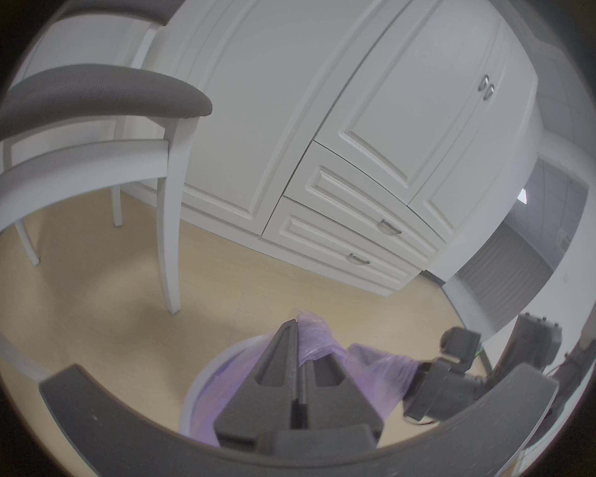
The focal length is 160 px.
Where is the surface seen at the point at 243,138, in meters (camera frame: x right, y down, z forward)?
(-0.150, -0.274, 0.393)

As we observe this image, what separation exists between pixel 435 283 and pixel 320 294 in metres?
2.086

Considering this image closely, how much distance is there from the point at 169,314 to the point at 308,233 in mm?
489

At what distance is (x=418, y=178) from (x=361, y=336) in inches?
24.10

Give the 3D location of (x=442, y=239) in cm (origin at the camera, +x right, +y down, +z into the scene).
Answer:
(66.9, 0.2, 59.9)

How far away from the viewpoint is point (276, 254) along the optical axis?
2.125 ft

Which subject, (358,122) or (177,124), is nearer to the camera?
(177,124)

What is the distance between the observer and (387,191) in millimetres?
481

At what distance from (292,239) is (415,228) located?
1.614 ft

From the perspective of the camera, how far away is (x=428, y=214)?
53.1 centimetres

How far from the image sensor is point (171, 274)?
0.244 metres

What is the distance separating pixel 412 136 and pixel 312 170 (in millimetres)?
328

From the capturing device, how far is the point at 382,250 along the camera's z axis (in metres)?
0.629

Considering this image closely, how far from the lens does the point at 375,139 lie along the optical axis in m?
0.394

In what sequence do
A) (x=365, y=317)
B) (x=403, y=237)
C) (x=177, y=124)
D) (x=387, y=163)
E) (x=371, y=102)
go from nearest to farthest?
(x=177, y=124)
(x=371, y=102)
(x=387, y=163)
(x=403, y=237)
(x=365, y=317)

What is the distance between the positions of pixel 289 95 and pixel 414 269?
0.888 meters

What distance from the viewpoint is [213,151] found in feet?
1.336

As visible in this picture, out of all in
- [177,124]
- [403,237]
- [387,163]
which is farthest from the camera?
[403,237]

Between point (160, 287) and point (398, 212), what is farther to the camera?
point (398, 212)

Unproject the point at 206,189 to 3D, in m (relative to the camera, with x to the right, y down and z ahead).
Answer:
(-0.298, -0.161, 0.474)

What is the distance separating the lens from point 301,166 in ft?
1.445

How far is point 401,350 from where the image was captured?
0.571 meters
